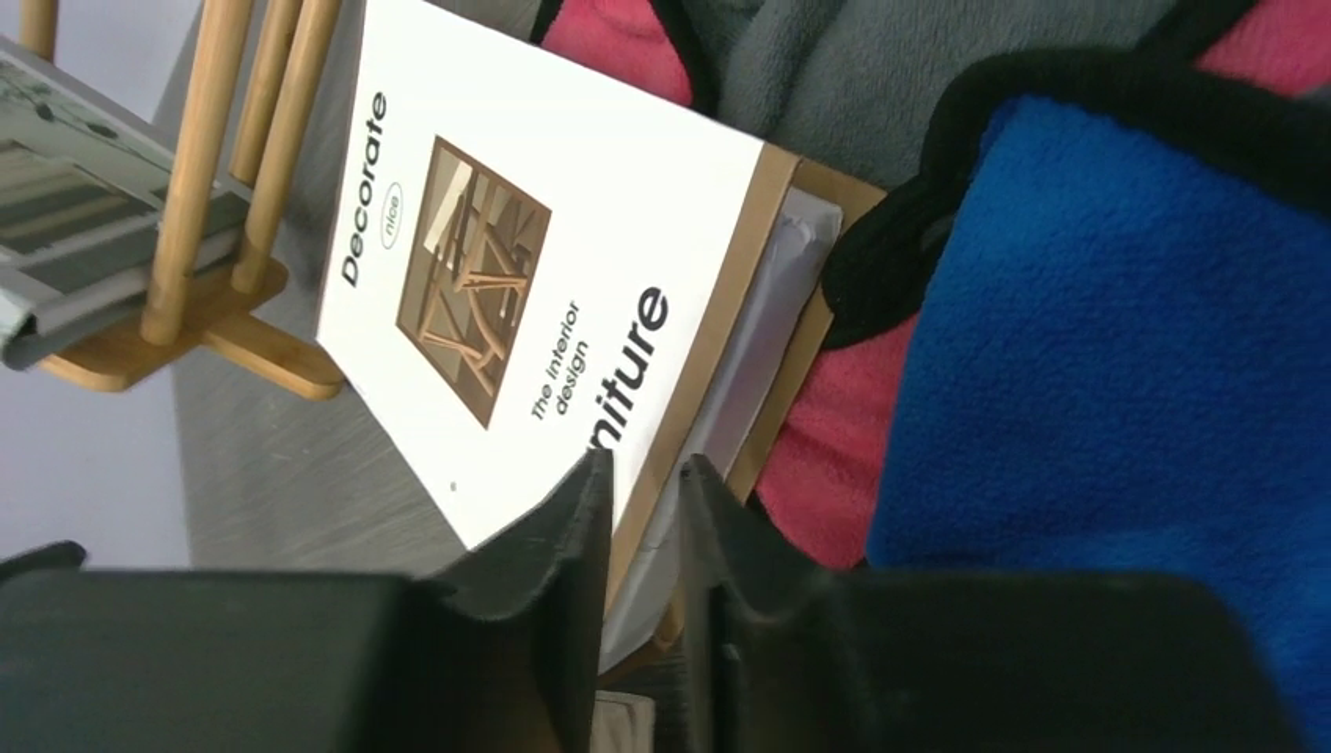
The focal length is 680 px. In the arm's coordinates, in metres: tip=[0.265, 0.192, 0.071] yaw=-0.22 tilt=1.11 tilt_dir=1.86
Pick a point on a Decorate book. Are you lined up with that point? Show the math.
Decorate book: pixel (584, 239)
Spot straight below the gripper: (777, 453)
Error right in the image ≈ -0.032 m
Error up in the image ≈ 0.057 m
Image right, in the arm's axes = (cos(yaw), sin(yaw)) = (cos(-0.22), sin(-0.22)) = (0.976, -0.218)
Image up, in the arm's axes = (-sin(yaw), cos(yaw)) = (0.218, 0.976)
Move = error right · image right + error up · image up = -0.032 · (0.976, -0.218) + 0.057 · (0.218, 0.976) = (-0.019, 0.063) m
Goal = tip + move = (0.265, 0.192) + (-0.019, 0.063) = (0.246, 0.255) m
Distance to move = √((-0.019)² + 0.063²) = 0.066 m
Lined up (within 0.02 m)? 0.066 ≥ 0.02, so no
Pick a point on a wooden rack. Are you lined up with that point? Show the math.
Wooden rack: pixel (196, 312)
Spot straight below the gripper: (777, 453)
Error right in the image ≈ -0.312 m
Error up in the image ≈ 0.061 m
Image right, in the arm's axes = (cos(yaw), sin(yaw)) = (cos(-0.22), sin(-0.22)) = (0.976, -0.218)
Image up, in the arm's axes = (-sin(yaw), cos(yaw)) = (0.218, 0.976)
Move = error right · image right + error up · image up = -0.312 · (0.976, -0.218) + 0.061 · (0.218, 0.976) = (-0.291, 0.128) m
Goal = tip + move = (0.265, 0.192) + (-0.291, 0.128) = (-0.026, 0.320) m
Distance to move = √((-0.291)² + 0.128²) = 0.318 m
Lined up (within 0.02 m)? 0.318 ≥ 0.02, so no
